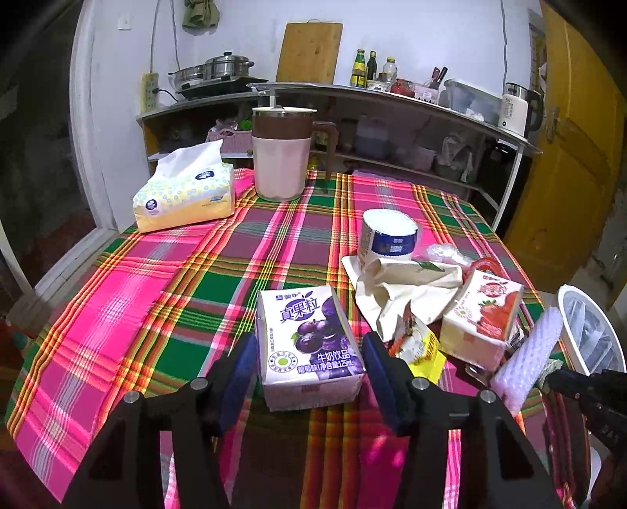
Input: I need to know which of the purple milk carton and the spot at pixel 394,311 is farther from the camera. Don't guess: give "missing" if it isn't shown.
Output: The spot at pixel 394,311
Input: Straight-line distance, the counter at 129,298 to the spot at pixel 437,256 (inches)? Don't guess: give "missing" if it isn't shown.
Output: About 12.2 inches
